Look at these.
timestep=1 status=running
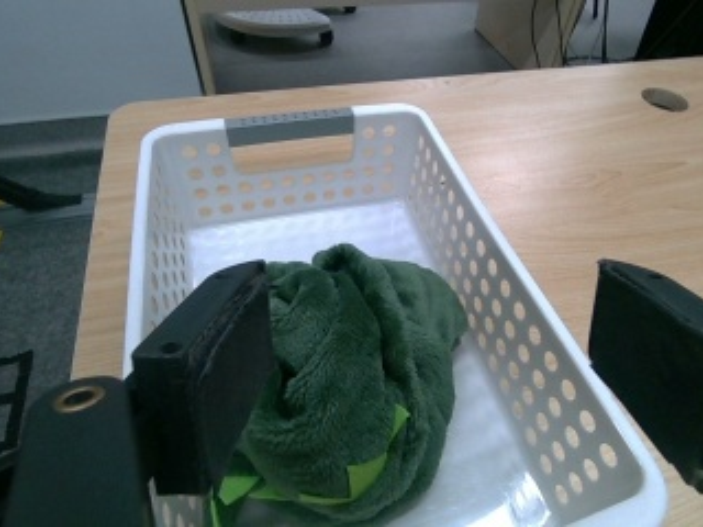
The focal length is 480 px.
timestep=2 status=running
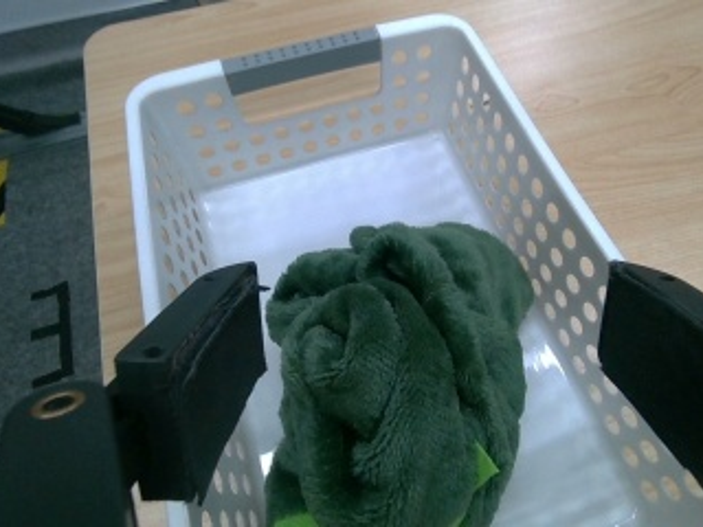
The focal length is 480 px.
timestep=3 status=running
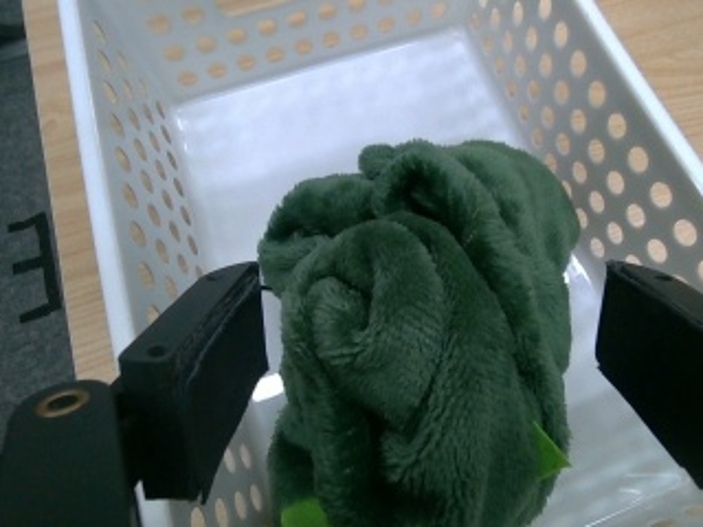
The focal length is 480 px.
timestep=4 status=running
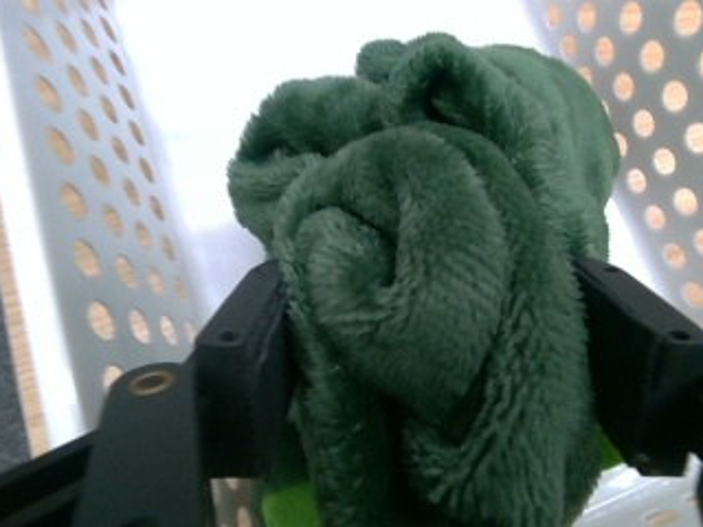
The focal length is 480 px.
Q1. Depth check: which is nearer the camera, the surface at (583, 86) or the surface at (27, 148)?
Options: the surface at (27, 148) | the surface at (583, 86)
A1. the surface at (27, 148)

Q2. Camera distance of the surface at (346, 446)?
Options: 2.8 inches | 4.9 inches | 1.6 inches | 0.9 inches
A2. 2.8 inches

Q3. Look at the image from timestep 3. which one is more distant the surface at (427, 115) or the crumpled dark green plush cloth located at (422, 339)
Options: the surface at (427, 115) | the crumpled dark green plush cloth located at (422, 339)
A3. the surface at (427, 115)

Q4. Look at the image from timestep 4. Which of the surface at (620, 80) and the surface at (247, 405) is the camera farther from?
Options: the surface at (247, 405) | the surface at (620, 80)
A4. the surface at (620, 80)

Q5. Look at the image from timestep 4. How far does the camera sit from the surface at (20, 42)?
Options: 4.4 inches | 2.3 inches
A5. 4.4 inches

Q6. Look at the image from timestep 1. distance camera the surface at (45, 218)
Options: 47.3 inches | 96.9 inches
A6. 47.3 inches

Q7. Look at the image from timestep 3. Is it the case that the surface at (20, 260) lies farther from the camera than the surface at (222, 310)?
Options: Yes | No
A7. Yes

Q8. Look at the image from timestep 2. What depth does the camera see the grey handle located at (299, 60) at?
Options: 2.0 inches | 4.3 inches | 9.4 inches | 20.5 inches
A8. 9.4 inches

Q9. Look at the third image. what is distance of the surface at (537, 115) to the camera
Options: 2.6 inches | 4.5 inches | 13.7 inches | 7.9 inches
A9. 7.9 inches

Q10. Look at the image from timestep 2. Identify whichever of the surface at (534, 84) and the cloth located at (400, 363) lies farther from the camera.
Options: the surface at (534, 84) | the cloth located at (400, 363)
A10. the surface at (534, 84)

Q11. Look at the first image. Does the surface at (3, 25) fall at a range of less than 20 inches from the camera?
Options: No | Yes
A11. No

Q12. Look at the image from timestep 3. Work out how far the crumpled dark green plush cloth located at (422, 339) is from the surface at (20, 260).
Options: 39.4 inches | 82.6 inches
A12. 39.4 inches

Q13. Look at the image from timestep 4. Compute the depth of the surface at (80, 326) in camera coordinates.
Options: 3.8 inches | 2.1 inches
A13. 3.8 inches

